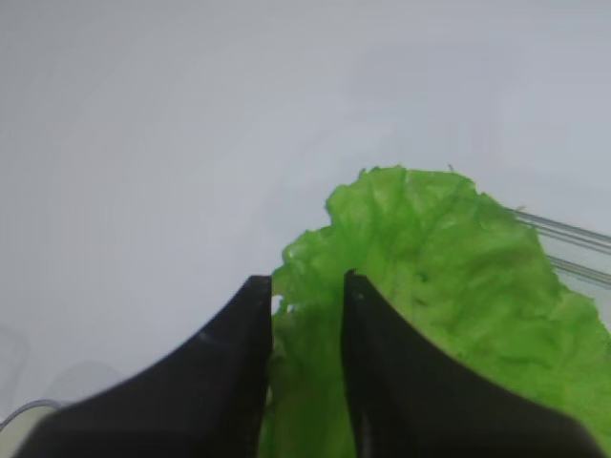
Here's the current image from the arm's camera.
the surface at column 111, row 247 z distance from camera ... 30 cm.
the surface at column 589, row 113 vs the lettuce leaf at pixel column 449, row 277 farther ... The surface at column 589, row 113.
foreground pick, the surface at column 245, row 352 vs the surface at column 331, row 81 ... The surface at column 245, row 352.
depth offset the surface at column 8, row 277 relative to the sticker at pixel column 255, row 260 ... Sticker not visible.
